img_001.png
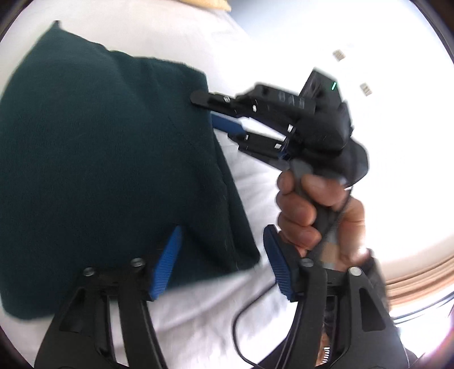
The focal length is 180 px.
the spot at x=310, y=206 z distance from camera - 4.3 inches
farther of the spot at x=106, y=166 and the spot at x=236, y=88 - The spot at x=236, y=88
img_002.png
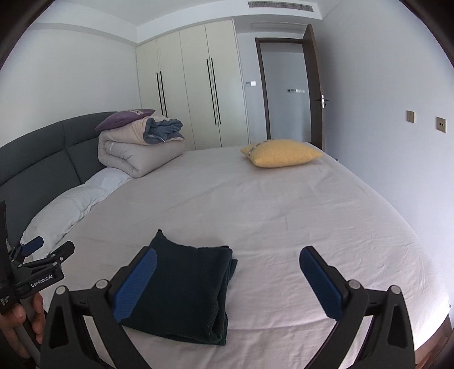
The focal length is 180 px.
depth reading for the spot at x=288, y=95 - 121.4 inches
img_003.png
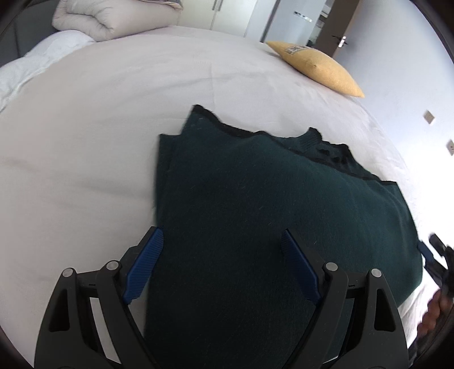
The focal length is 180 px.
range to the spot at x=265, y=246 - 4.8 inches
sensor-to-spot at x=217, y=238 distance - 4.8 inches
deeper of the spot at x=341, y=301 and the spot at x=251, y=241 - The spot at x=251, y=241
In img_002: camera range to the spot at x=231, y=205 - 25.8 inches
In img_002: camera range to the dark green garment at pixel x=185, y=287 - 12.0 inches
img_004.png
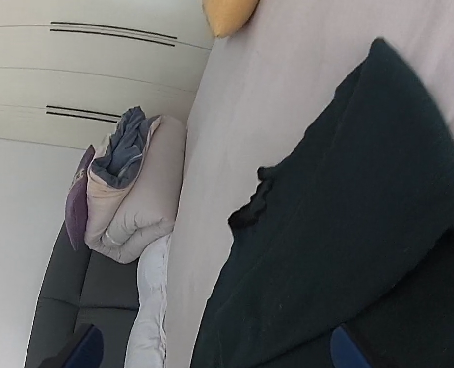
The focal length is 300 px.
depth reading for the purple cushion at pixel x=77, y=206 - 52.1 inches
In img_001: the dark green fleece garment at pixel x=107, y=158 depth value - 4.2 inches
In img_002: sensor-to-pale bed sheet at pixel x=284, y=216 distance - 21.4 inches
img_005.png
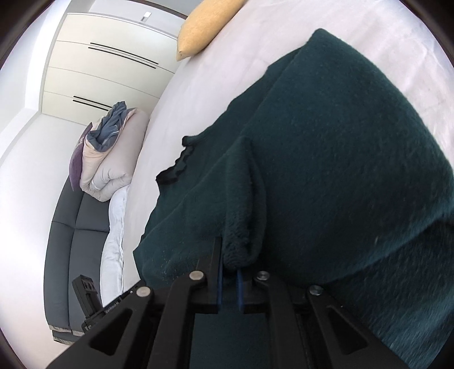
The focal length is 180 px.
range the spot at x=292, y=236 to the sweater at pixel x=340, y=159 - 1.9 inches
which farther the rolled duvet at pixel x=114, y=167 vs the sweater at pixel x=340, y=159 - The rolled duvet
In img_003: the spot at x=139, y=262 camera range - 2.9 inches
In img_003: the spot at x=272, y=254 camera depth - 4.7 inches
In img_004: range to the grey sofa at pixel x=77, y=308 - 56.7 inches
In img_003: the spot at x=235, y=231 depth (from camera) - 4.9 inches
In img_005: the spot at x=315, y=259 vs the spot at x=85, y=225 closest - The spot at x=315, y=259
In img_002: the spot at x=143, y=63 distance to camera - 76.0 inches
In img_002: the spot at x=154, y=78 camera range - 81.7 inches
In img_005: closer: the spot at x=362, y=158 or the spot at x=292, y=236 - The spot at x=362, y=158
